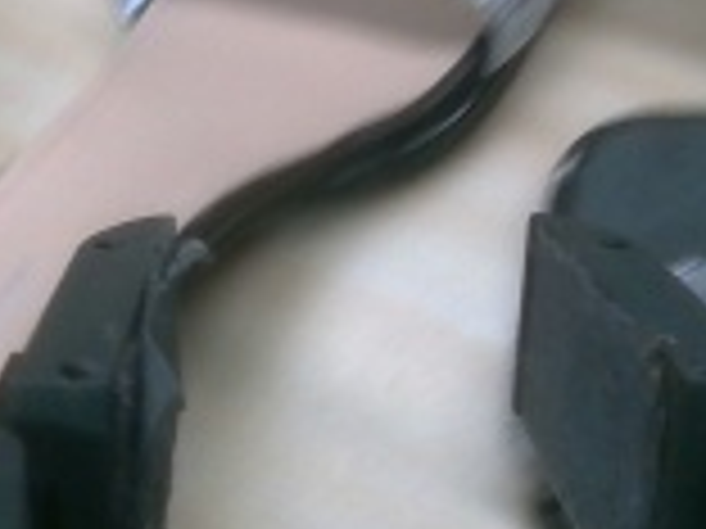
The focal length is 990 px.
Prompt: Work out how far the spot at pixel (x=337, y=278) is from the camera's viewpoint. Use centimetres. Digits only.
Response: 20.9

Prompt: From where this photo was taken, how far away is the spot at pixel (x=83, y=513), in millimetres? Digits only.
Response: 73

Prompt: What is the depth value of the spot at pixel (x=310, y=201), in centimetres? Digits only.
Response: 21.8

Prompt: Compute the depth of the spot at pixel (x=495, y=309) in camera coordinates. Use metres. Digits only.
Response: 0.200

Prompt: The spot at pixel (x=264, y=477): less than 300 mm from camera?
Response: Yep.

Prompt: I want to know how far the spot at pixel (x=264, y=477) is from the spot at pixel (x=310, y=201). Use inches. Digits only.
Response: 2.4

